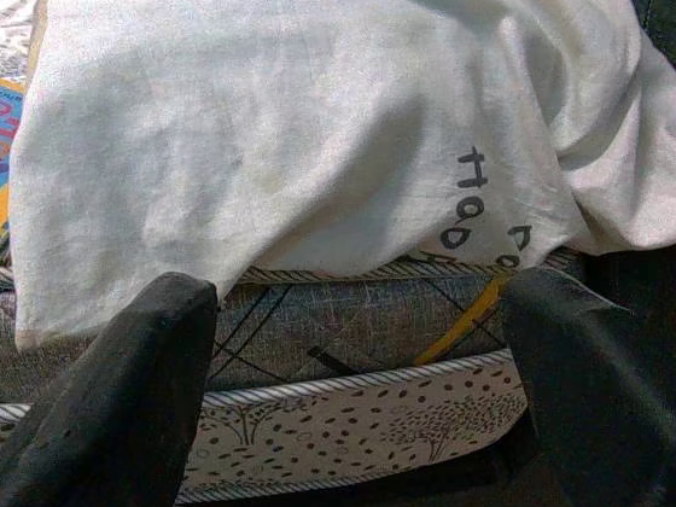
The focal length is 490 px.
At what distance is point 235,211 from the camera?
0.21 m

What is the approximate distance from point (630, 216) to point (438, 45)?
0.12 meters

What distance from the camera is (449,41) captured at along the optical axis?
0.22 meters

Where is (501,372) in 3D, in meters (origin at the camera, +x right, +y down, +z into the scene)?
(0.108, 0.079, 0.327)

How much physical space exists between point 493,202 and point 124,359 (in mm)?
204

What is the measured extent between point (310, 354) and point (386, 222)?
9.4 centimetres

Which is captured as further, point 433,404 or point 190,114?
point 433,404

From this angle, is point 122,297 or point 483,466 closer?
point 122,297

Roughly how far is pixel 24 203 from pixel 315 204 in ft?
0.40

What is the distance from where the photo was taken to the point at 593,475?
0.236 ft

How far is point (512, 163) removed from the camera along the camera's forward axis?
237mm

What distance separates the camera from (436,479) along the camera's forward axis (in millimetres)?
422

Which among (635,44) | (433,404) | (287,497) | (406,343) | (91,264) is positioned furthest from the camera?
(287,497)

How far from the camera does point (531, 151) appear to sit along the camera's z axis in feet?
0.78

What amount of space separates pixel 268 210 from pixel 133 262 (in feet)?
0.21

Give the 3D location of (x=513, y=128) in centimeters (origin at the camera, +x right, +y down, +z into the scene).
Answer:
(8.2, -5.9, 23.2)

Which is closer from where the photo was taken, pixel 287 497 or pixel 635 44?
pixel 635 44

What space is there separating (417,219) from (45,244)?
160 mm

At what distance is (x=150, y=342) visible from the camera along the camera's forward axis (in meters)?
0.07

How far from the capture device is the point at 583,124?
9.22 inches

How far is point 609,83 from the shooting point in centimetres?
23.0

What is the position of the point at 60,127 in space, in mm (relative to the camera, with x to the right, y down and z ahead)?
(-115, -53, 203)

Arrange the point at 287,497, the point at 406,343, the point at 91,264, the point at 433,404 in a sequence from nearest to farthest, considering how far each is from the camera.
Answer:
1. the point at 91,264
2. the point at 406,343
3. the point at 433,404
4. the point at 287,497
